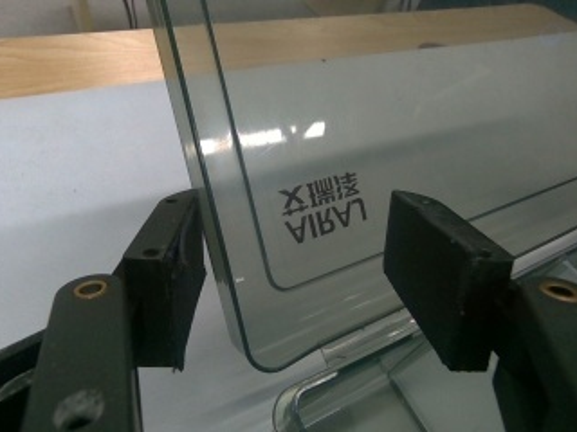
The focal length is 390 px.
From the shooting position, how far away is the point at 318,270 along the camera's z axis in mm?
153

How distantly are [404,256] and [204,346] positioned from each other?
0.070 m

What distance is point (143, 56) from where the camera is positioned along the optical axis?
0.264 meters

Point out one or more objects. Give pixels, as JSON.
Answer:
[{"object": "lid", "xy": [417, 117]}]

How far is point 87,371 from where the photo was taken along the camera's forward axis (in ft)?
0.159

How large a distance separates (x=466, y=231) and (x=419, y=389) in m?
0.065

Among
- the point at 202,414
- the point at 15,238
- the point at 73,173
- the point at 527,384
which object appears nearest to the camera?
the point at 527,384

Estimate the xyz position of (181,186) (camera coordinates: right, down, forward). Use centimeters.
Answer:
(-4.6, -1.3, 16.6)

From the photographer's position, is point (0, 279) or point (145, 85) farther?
point (145, 85)

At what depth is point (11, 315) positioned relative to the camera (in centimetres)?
11.6

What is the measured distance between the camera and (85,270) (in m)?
0.132

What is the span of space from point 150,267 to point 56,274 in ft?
0.265

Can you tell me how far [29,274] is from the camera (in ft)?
0.414

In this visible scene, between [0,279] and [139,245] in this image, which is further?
[0,279]

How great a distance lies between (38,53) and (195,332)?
22.8 centimetres

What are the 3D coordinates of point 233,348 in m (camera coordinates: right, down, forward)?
(-0.018, 0.043, 0.127)

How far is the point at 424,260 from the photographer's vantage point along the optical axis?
8.8 cm

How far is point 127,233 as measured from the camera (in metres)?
0.145
